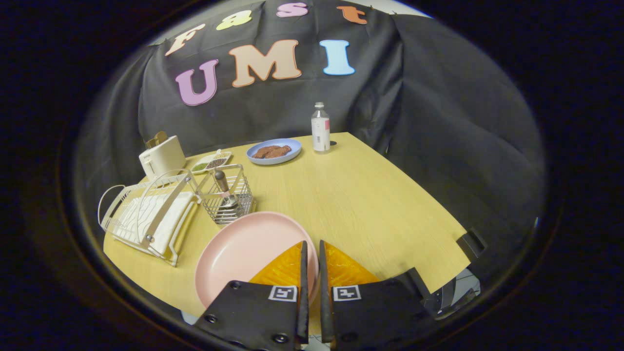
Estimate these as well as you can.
Distance from camera to pixel (378, 143): does it exceed 50 cm? Yes or no? Yes.
Give me the range from the camera to pixel (361, 215). Tell me briefly. The range from the camera to pixel (361, 215) is 33.2 cm.
Which of pixel (251, 201) and pixel (363, 136) is the camera farther from? Tell me briefly. Comparing pixel (363, 136) and pixel (251, 201), the more distant object is pixel (363, 136).
